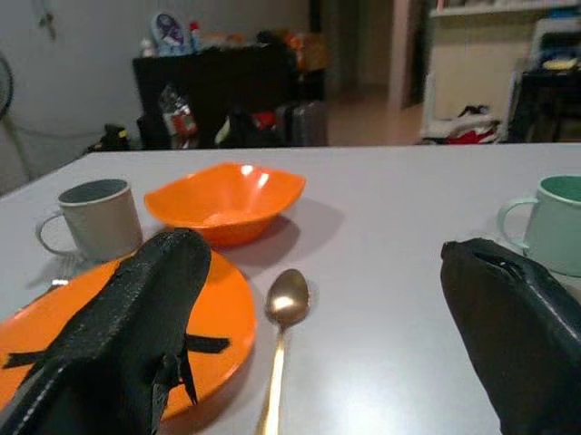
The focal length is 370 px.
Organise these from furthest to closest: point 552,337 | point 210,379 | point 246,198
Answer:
1. point 246,198
2. point 210,379
3. point 552,337

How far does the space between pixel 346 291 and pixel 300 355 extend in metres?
0.091

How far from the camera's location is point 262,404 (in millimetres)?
258

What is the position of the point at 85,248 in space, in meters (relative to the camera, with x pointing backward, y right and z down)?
(-0.424, -0.240, 0.036)

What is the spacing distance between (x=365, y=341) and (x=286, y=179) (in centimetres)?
25.3

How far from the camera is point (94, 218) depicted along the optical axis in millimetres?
407

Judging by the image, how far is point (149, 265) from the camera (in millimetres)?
72

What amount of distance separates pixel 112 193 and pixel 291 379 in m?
0.324

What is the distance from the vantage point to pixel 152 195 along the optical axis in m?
0.457

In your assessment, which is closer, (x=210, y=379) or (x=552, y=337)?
(x=552, y=337)

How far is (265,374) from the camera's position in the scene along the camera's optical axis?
28.0cm

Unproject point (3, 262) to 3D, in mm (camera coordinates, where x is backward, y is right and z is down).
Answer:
(-452, -357, 56)

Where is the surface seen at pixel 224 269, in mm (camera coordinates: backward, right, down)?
(-384, -72, 55)

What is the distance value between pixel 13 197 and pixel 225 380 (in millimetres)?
629

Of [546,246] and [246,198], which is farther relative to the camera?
[246,198]

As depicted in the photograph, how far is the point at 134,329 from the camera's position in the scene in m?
0.063

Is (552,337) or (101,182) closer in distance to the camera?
(552,337)

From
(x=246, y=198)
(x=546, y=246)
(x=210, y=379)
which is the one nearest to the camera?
(x=210, y=379)

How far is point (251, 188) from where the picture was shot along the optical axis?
52.1 cm

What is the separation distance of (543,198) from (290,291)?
0.854 feet

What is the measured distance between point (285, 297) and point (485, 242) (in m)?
0.258

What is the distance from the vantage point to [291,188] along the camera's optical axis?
0.476 meters

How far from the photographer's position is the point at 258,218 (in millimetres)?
394
